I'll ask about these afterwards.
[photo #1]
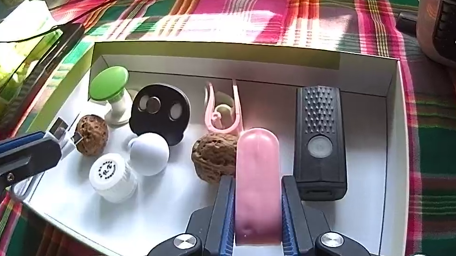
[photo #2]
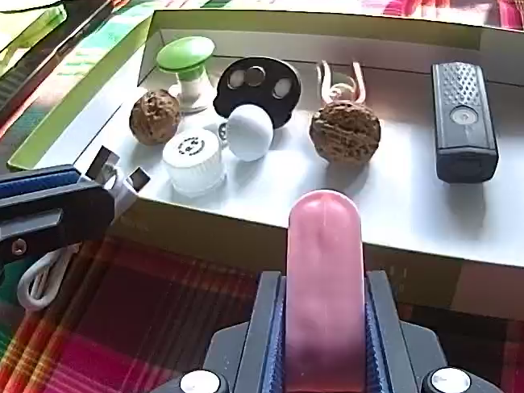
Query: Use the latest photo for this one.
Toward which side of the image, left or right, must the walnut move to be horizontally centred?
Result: left
